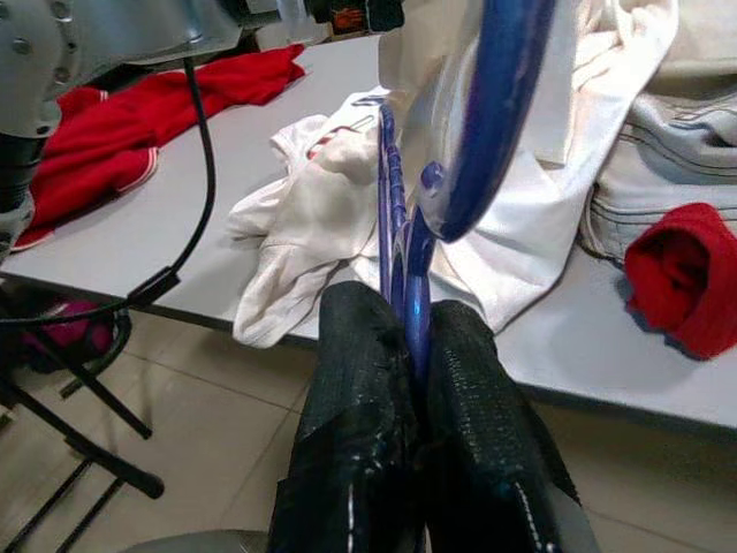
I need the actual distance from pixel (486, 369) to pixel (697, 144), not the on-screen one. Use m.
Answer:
Somewhere around 0.227 m.
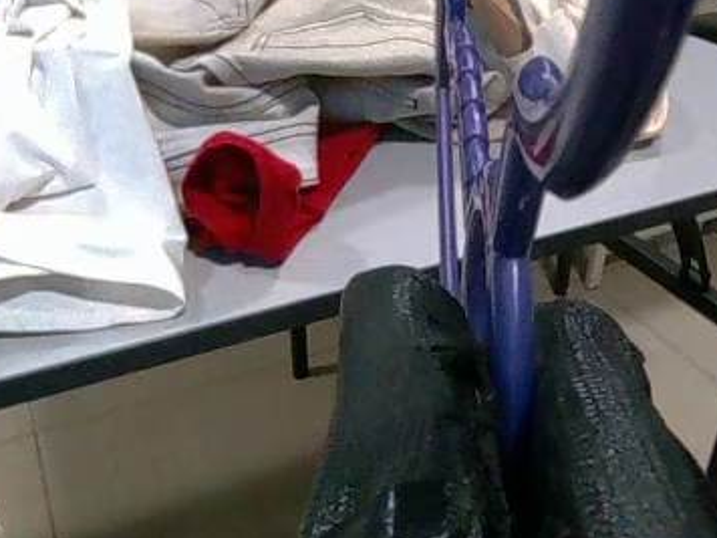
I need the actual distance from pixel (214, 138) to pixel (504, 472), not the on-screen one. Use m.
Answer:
Somewhere around 0.371 m.
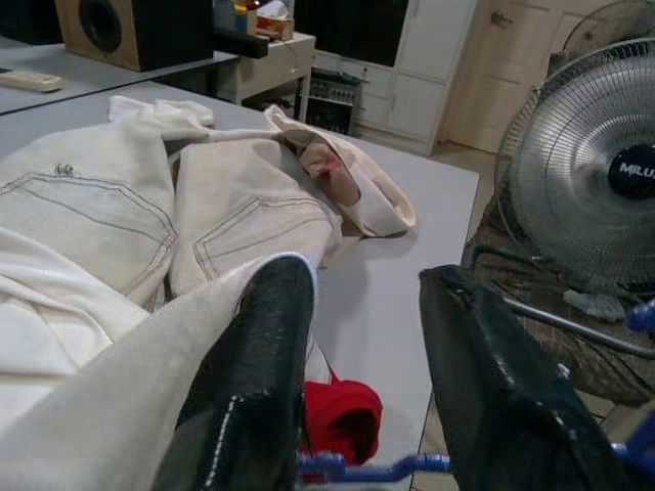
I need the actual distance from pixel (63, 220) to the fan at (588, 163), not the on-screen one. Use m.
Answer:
Somewhere around 0.804 m.
